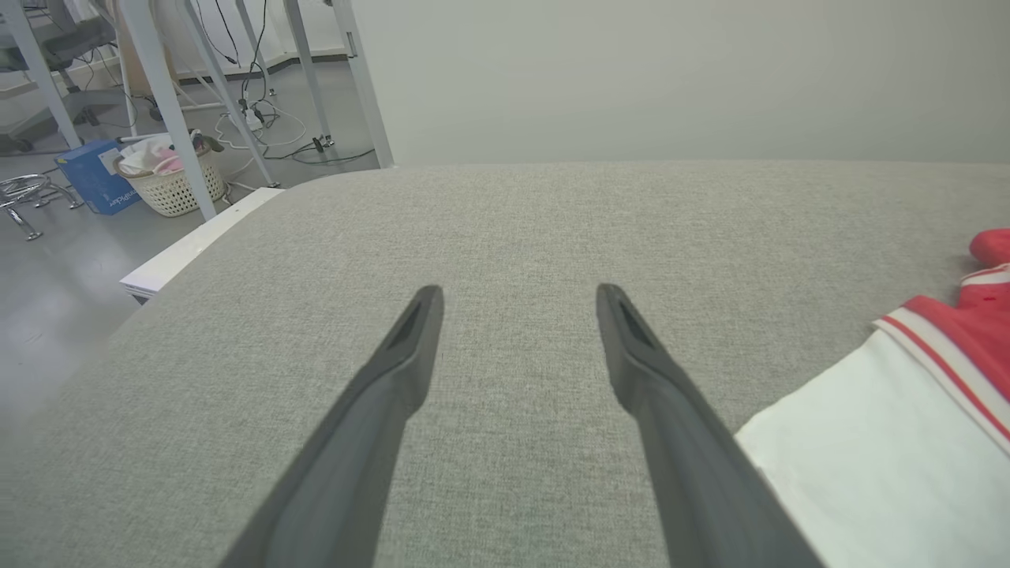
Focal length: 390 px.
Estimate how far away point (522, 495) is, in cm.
15.2
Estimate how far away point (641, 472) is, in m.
0.154
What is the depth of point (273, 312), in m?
0.247
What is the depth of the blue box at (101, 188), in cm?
114.4
